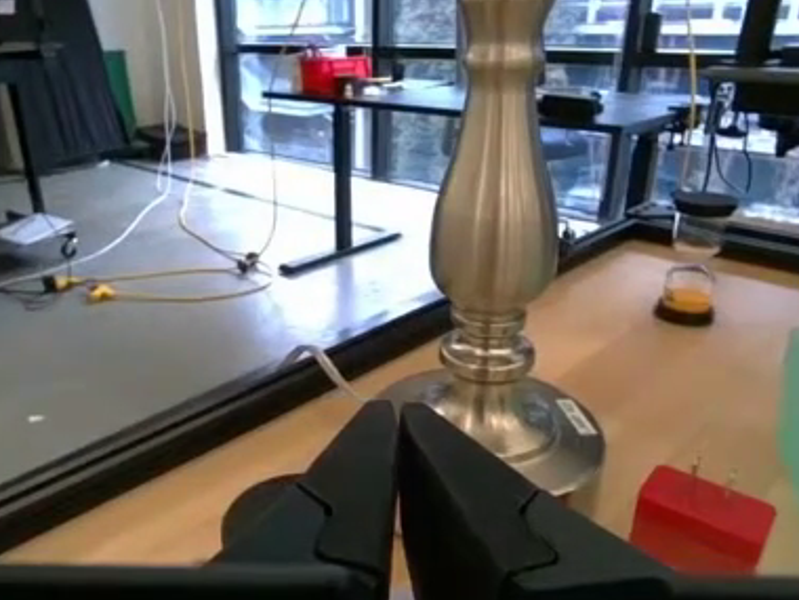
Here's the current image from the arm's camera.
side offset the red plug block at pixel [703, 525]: 13.5 centimetres to the right
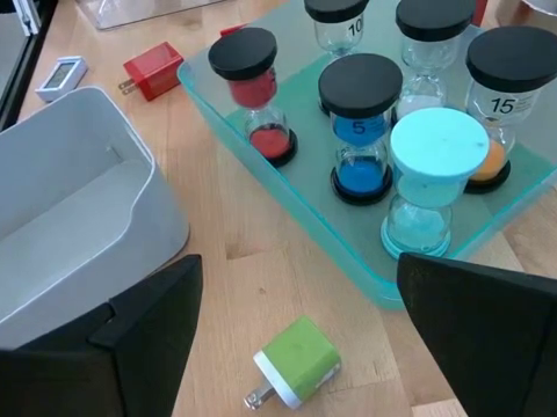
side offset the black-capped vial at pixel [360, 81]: 3.9 centimetres to the right
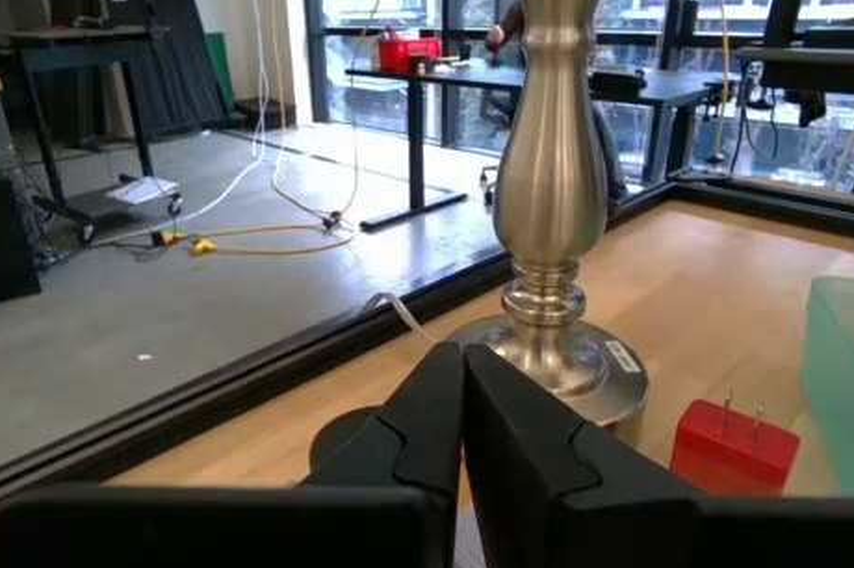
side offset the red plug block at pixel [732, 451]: 13.5 centimetres to the right
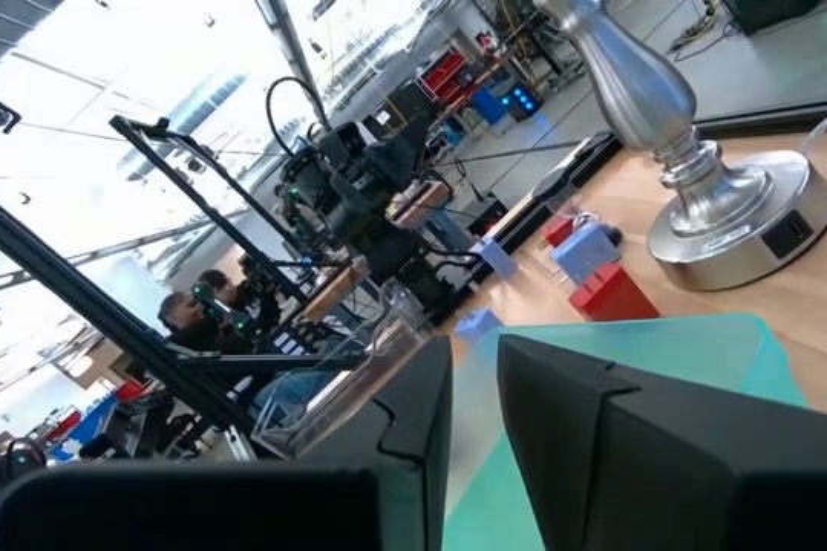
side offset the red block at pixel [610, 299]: 12.7 centimetres to the right
